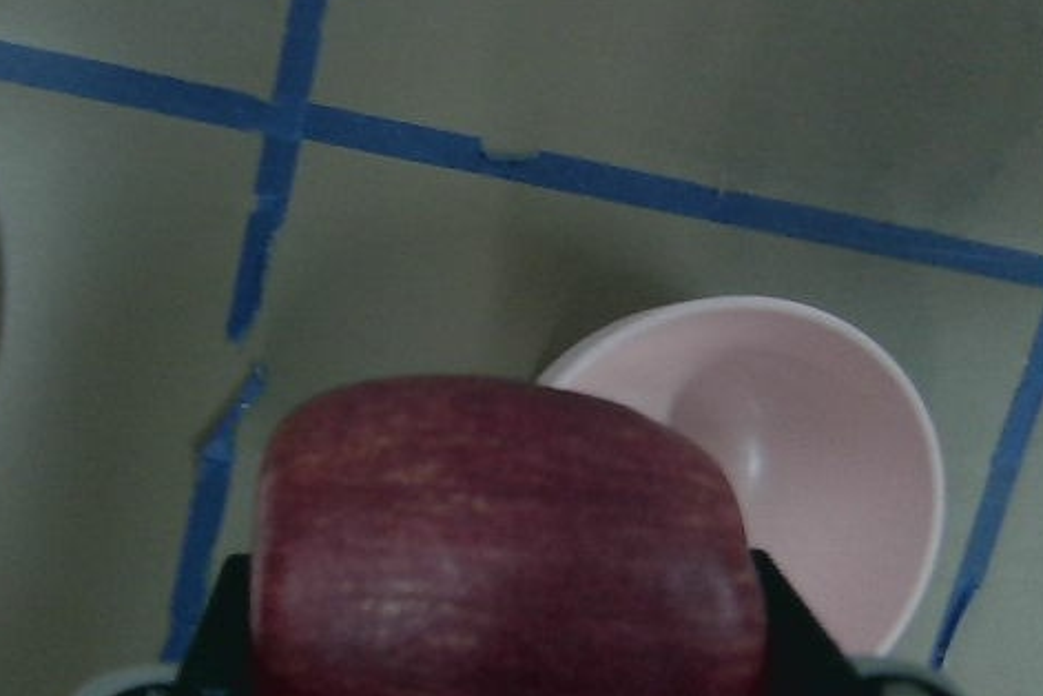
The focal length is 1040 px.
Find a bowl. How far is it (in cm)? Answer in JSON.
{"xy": [802, 406], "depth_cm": 30.1}
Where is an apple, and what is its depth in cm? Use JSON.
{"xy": [512, 606], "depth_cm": 11.4}
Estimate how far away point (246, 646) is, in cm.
12.8
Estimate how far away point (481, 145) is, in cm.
28.6
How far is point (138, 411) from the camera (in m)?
0.29
